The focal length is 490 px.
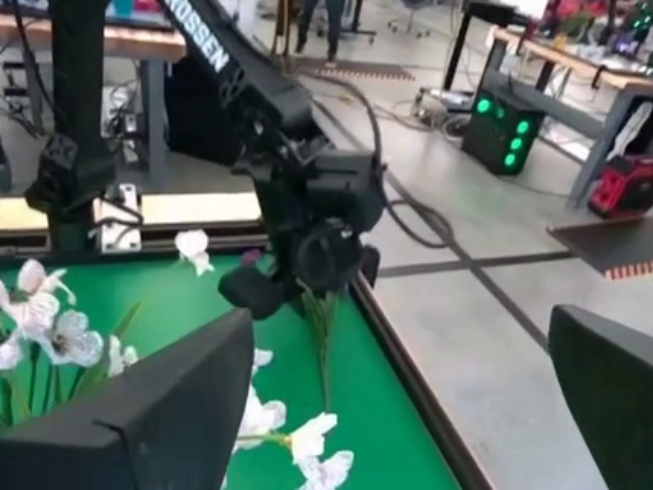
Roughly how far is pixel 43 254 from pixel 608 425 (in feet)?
2.474

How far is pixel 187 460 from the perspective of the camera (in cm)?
7.5

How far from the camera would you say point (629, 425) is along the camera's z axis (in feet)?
0.255

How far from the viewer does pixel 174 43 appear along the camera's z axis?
1740mm

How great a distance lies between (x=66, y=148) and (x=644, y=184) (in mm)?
3847

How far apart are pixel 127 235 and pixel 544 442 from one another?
154.3 centimetres

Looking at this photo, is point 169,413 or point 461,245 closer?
point 169,413

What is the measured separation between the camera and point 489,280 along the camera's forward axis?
2473 mm

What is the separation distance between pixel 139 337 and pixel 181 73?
2323 millimetres

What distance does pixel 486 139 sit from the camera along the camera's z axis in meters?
3.978

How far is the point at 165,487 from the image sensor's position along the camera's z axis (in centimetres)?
6.8

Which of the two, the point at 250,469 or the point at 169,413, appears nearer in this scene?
the point at 169,413

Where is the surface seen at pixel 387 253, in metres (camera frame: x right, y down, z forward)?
(0.319, 0.043, 2.564)

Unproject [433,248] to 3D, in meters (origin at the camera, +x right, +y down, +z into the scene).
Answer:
(0.586, 0.020, 2.685)

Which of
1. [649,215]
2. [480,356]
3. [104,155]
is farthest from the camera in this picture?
[649,215]

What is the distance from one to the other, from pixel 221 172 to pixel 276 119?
8.149 ft

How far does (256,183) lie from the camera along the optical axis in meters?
0.511

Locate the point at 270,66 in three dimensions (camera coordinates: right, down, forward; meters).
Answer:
(-0.055, -0.176, 0.489)

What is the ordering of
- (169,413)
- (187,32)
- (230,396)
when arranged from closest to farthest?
1. (169,413)
2. (230,396)
3. (187,32)

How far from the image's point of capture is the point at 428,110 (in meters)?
4.585

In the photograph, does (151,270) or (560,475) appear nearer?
(151,270)

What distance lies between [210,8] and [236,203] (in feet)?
1.573

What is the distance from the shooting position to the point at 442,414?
55.5 centimetres
